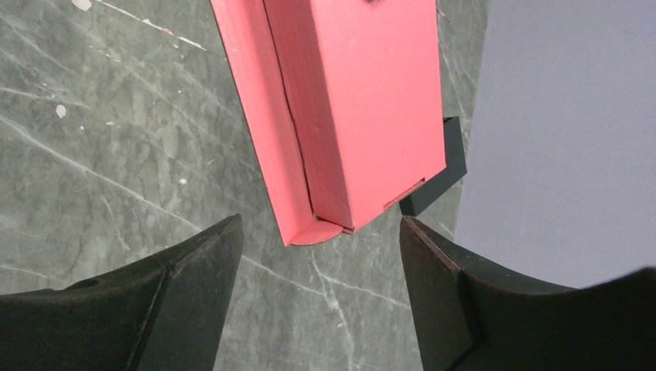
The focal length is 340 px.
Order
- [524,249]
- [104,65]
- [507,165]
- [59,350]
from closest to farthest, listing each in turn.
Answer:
[59,350], [104,65], [524,249], [507,165]

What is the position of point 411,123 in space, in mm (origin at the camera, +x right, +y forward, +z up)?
(37, 161, 29)

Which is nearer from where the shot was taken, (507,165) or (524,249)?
(524,249)

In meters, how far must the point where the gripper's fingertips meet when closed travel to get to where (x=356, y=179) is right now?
0.026

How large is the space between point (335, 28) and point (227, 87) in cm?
21.2

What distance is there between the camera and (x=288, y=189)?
14.9cm

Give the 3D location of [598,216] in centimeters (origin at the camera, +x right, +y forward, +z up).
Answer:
(37.1, 46.7, -4.5)

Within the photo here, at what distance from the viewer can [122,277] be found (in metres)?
0.081

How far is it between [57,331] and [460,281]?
0.256ft

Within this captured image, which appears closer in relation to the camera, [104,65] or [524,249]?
[104,65]

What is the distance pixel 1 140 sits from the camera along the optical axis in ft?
0.691

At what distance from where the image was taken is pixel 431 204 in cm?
54.7

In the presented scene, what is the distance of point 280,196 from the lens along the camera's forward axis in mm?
148

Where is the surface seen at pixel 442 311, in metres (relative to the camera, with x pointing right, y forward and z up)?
(0.030, 0.092, -0.035)

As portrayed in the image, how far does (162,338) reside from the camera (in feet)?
0.264

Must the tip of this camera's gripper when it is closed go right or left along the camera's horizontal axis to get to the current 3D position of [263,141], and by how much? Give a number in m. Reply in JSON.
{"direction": "left", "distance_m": 0.024}

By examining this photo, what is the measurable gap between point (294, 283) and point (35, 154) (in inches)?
9.93

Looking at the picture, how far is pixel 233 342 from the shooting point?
32.7 centimetres

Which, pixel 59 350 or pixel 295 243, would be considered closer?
pixel 59 350

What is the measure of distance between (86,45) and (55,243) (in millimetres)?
141

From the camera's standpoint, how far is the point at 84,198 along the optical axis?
0.241 metres

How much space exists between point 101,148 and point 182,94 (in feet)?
0.245

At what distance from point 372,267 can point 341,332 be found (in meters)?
0.093

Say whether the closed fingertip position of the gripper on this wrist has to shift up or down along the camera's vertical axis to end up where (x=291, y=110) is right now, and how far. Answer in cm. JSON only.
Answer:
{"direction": "up", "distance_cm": 5.0}

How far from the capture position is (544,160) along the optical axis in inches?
20.84

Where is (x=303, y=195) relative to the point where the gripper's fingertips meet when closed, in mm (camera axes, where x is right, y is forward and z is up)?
(-8, 5, 14)

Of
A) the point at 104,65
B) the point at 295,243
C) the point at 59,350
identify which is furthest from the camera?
the point at 104,65
